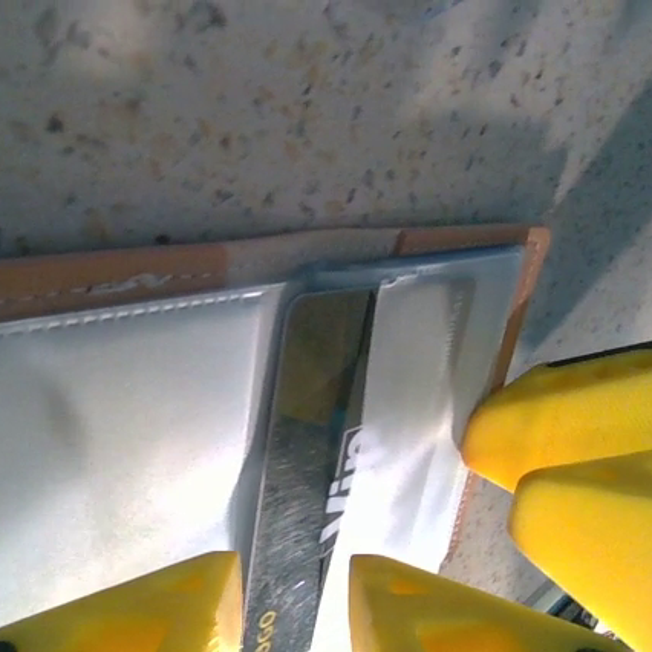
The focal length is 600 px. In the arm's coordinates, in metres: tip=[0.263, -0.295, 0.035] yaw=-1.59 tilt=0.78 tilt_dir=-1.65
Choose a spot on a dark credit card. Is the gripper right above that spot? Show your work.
Dark credit card: pixel (296, 490)
Going straight down, the gripper lands at: (222, 525)
Gap right in the image ~ 0.016 m
Gap up in the image ~ -0.001 m
Image right, in the arm's axes = (cos(yaw), sin(yaw)) = (cos(-1.59), sin(-1.59)) = (-0.019, -1.000)
Image up, in the arm's axes = (-sin(yaw), cos(yaw)) = (1.000, -0.019)
Move = gap right * image right + gap up * image up = 0.016 * (-0.019, -1.000) + (-0.001) * (1.000, -0.019) = (-0.001, -0.016) m
Target = tip + move = (0.263, -0.295) + (-0.001, -0.016) = (0.262, -0.311) m
Length of the move = sqrt((-0.001)**2 + (-0.016)**2) = 0.016 m
Lined up (within 0.02 m)? 0.016 < 0.02, so yes
